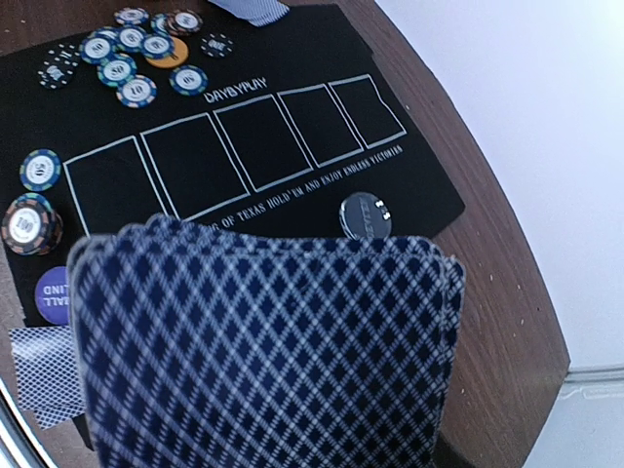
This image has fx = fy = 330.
(1) Depth to the spot at column 546, row 253, please.
A: 137 millimetres
B: 509 millimetres
C: 264 millimetres
D: 71 millimetres
Solution: B
(2) What's the z-distance of the spot at column 113, row 226 from the camera?
A: 234 millimetres
B: 345 millimetres
Solution: A
(3) Estimate the camera's range to the spot at column 579, row 253.
A: 838 millimetres
B: 1537 millimetres
C: 457 millimetres
D: 2819 millimetres
Solution: C
